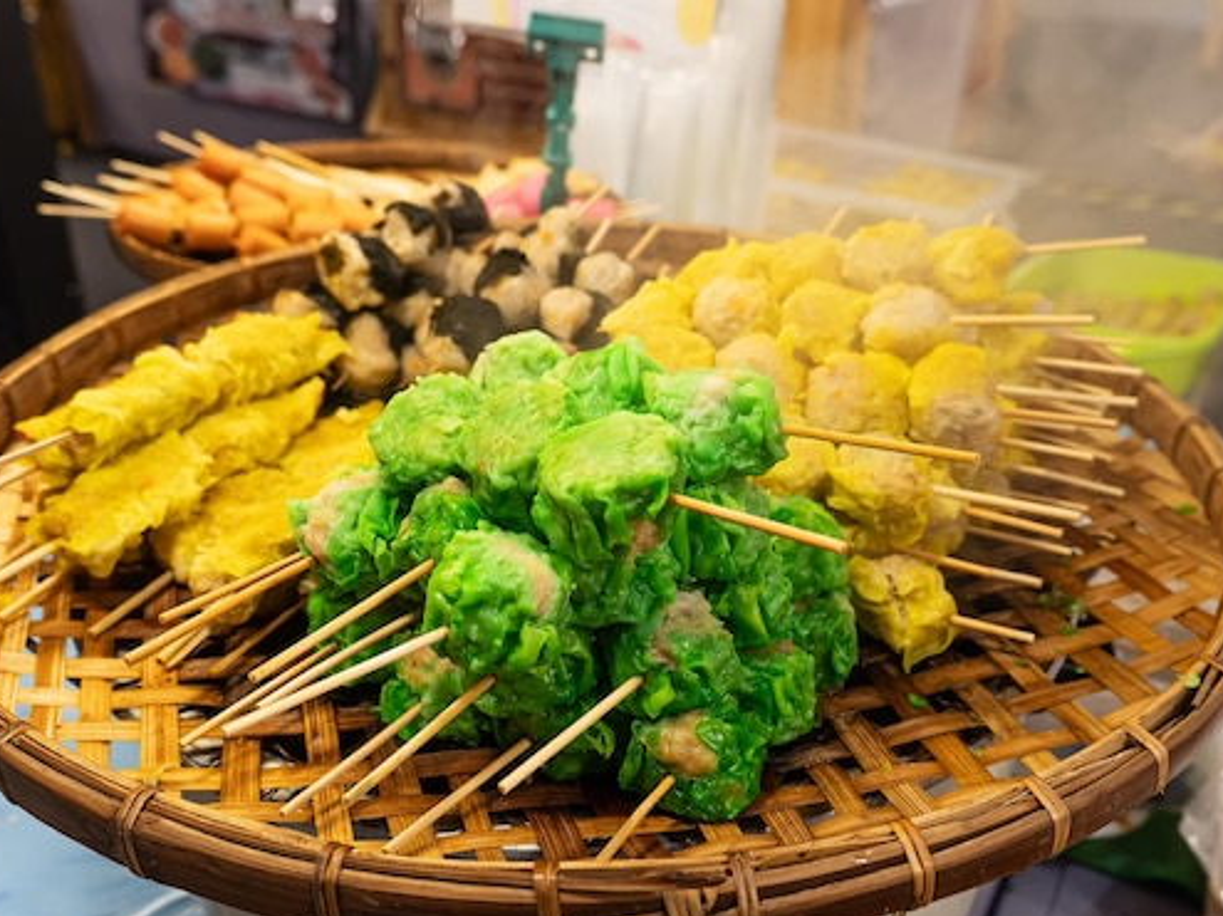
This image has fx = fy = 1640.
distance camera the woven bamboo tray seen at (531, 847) roughly 58.8 centimeters
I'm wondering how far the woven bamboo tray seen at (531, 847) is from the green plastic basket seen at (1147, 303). roughly 89.2 centimeters
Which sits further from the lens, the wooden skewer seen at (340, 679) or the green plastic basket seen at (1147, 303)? the green plastic basket
